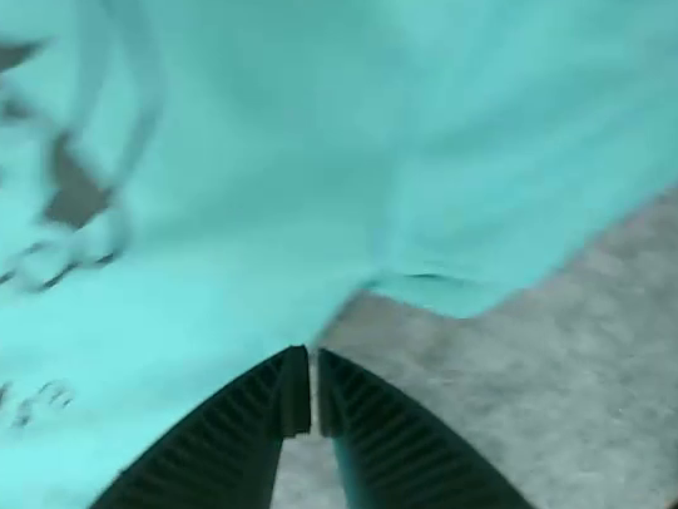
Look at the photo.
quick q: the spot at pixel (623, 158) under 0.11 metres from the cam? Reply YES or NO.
NO.
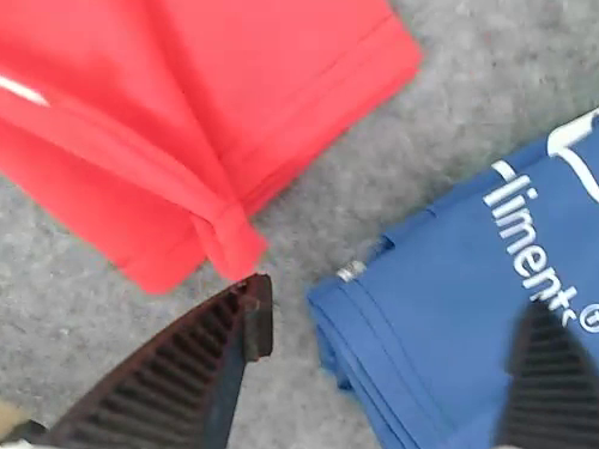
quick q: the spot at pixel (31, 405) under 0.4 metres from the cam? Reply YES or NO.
YES.
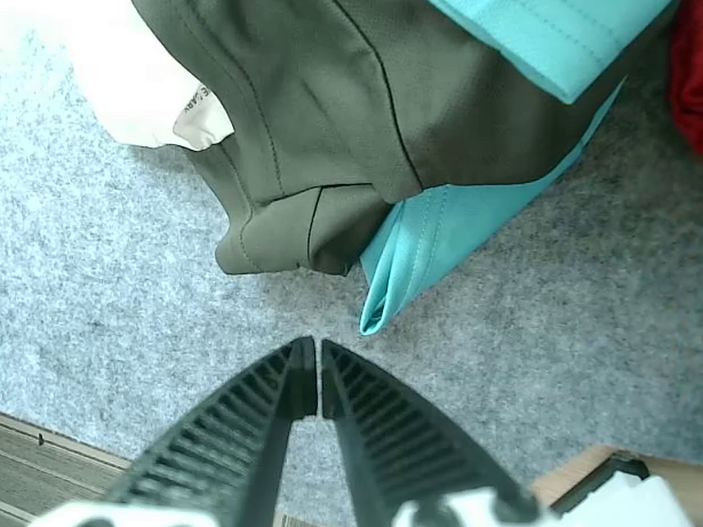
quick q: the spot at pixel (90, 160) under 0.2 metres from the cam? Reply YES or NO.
NO.
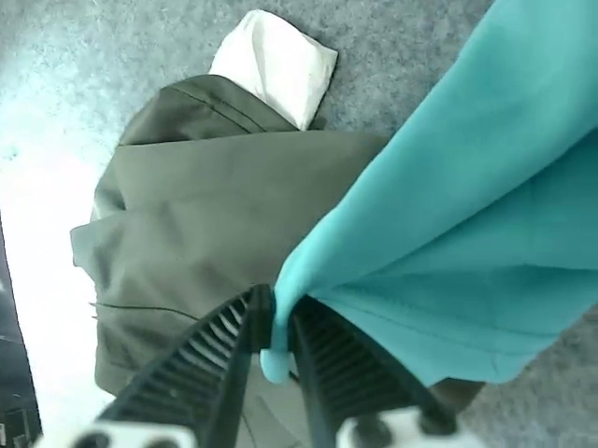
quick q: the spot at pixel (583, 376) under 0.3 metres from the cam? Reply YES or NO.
YES.
